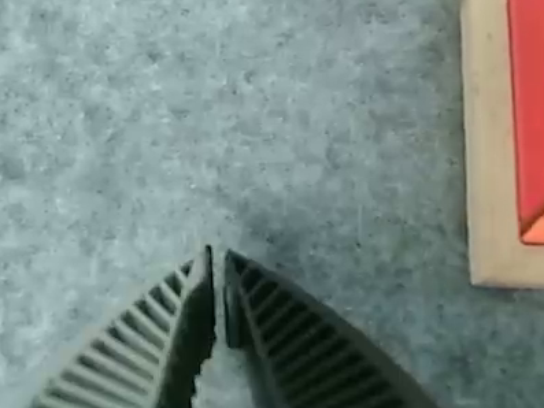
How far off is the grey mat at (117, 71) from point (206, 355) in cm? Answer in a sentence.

In the real scene, point (206, 355) and the grey mat at (117, 71) are separated by 8.0 centimetres, point to point.

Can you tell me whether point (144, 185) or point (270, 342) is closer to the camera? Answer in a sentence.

Of point (144, 185) and point (270, 342), nearest the camera position is point (270, 342).

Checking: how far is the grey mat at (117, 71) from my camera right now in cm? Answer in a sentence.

The camera's distance to the grey mat at (117, 71) comes out to 16.3 centimetres.

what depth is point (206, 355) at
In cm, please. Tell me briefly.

The camera depth at point (206, 355) is 12.8 centimetres.

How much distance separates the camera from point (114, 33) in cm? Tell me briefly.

In camera coordinates, point (114, 33) has a depth of 16.5 centimetres.

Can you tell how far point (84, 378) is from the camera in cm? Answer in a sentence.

In this image, the depth of point (84, 378) is roughly 9.4 centimetres.

